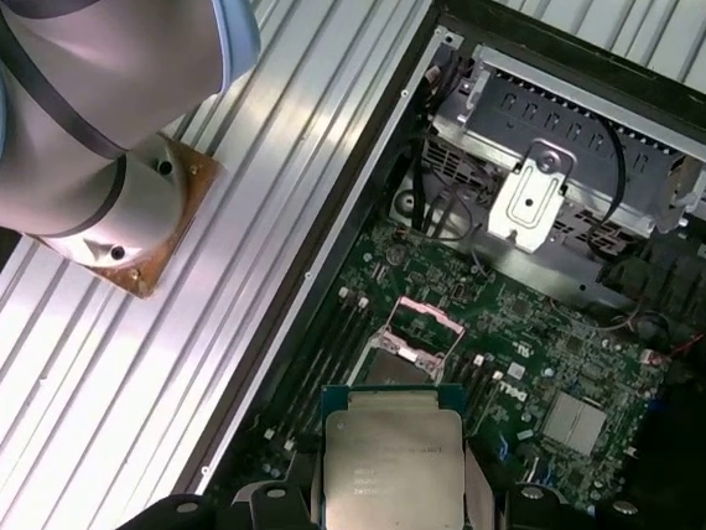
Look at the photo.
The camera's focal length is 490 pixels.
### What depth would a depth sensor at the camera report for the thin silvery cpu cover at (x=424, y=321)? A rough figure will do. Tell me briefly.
It's roughly 456 mm from the lens.

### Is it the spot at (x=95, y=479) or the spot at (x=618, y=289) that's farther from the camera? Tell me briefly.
The spot at (x=95, y=479) is further.

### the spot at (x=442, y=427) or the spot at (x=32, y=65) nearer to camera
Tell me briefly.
Looks like the spot at (x=442, y=427).

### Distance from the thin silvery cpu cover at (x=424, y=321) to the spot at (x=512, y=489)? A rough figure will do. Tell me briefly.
It's about 346 mm.

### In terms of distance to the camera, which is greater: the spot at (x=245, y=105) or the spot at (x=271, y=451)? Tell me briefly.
The more distant is the spot at (x=245, y=105).

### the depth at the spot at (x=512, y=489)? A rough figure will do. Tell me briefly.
About 111 mm.

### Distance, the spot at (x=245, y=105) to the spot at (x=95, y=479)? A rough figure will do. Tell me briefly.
Roughly 405 mm.

